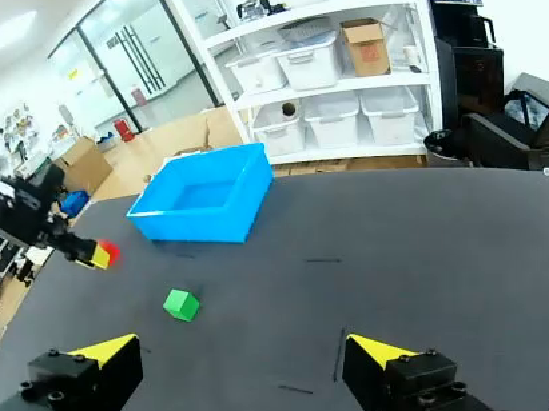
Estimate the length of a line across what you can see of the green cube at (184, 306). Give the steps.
Actual size ≈ 4.5 cm
Opposite edges: (167, 298), (198, 313)
Size in the image = √((198 - 167)² + (313 - 298)²) = 34 px
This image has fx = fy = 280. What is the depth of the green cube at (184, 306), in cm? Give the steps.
Distance from the camera = focal length × actual size / size in the image = 280 × 4.5 / 34 = 37.1 cm
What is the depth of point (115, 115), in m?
3.740
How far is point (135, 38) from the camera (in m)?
2.808
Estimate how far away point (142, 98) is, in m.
3.483
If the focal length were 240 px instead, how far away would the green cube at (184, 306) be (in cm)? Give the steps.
Distance from the camera = focal length × actual size / size in the image = 240 × 4.5 / 34 = 31.8 cm
